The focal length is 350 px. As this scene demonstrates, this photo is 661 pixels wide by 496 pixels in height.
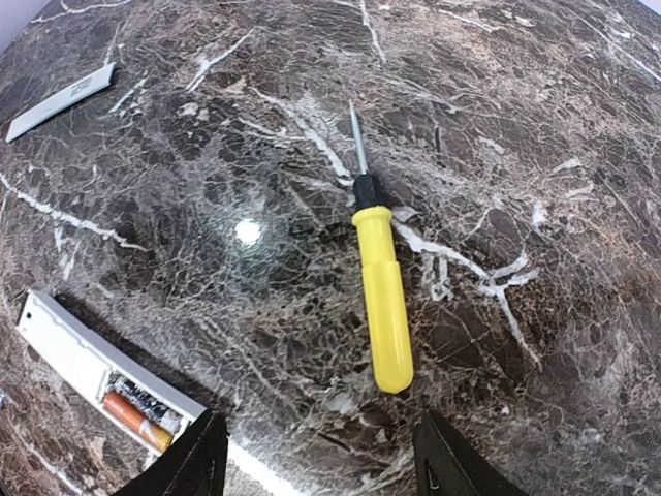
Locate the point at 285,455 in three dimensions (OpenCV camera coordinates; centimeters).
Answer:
(-1.7, 9.8, 14.9)

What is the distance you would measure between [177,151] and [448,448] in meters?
0.212

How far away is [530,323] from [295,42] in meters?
0.226

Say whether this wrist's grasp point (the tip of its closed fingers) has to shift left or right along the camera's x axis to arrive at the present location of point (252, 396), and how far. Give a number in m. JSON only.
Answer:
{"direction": "left", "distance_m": 0.033}

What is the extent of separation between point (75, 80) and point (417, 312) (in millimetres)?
354

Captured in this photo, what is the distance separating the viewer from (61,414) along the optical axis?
0.169 metres

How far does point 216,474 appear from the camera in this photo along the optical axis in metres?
0.082

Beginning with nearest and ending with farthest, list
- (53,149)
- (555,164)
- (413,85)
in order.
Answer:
1. (555,164)
2. (413,85)
3. (53,149)

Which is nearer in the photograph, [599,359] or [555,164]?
[599,359]

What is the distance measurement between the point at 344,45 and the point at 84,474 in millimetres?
327

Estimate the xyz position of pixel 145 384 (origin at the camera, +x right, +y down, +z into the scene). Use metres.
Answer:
(-0.084, 0.065, 0.146)

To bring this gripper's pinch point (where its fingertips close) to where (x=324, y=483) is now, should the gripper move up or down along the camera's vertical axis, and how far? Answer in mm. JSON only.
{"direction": "down", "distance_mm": 58}

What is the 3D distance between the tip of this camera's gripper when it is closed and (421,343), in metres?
0.077

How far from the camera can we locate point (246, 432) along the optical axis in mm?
154

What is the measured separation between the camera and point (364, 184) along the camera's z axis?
0.163 metres

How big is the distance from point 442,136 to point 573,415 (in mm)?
164

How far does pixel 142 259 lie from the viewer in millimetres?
188

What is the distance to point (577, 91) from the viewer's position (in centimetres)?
17.8

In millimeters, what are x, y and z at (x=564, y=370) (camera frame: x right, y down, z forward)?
(120, 60, 139)

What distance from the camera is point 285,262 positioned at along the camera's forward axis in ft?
0.574

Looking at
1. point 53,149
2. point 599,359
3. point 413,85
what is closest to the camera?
point 599,359

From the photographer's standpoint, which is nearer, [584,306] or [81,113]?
[584,306]

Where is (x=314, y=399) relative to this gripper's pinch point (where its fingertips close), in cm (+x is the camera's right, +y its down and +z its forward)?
(-0.3, 1.8, 6.1)

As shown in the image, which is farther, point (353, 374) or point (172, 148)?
point (172, 148)

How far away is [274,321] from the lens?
0.168m

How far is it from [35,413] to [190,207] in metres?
0.186

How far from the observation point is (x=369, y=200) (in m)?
0.160
